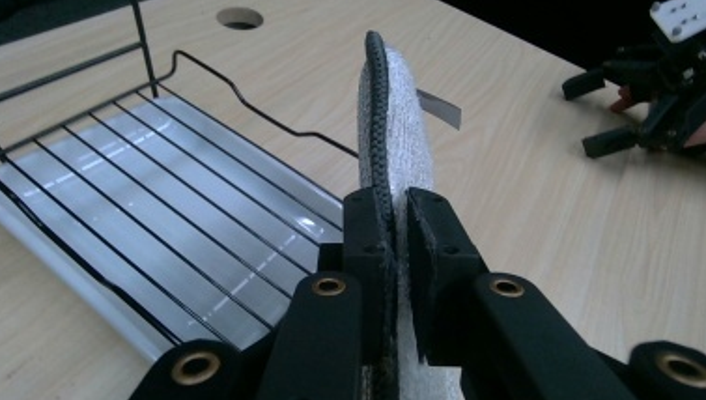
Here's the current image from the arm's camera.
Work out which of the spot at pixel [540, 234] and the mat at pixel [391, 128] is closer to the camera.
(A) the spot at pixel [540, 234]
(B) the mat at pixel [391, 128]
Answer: B
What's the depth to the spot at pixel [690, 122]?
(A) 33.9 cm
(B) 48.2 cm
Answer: A
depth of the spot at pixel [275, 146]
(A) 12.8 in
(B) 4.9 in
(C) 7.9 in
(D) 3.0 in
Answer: A
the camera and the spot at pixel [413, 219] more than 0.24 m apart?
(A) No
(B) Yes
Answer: A
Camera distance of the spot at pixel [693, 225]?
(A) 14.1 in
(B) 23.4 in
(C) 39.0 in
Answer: A
